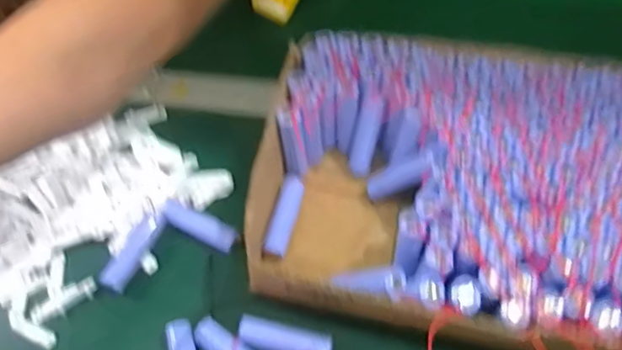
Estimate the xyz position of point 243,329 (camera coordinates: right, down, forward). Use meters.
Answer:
(-0.047, 0.108, 0.385)

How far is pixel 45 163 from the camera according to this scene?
1.542 ft

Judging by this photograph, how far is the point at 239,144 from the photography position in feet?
1.62

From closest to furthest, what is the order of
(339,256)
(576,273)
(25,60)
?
(25,60) → (576,273) → (339,256)

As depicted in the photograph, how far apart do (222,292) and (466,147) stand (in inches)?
8.46

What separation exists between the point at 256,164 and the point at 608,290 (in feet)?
0.79

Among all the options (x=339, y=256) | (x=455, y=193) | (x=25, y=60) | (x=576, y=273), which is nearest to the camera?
(x=25, y=60)

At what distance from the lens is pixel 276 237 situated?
1.356 feet

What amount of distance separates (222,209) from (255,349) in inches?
5.17

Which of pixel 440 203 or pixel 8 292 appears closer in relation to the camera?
pixel 440 203

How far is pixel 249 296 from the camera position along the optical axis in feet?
1.40

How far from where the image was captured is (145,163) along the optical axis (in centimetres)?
47.7

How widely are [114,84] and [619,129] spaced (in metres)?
0.35

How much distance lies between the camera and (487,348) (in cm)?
37.9

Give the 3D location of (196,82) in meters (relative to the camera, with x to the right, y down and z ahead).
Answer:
(-0.113, -0.093, 0.548)

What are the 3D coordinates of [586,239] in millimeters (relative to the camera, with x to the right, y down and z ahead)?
(178, 42, 357)

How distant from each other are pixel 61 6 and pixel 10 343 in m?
0.25

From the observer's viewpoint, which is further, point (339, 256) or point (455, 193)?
point (339, 256)

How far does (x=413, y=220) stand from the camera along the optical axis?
372mm

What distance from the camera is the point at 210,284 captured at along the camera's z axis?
42.9 centimetres

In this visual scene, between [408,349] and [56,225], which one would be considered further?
[56,225]

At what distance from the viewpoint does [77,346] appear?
40.7 centimetres

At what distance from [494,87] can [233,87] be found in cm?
24.6
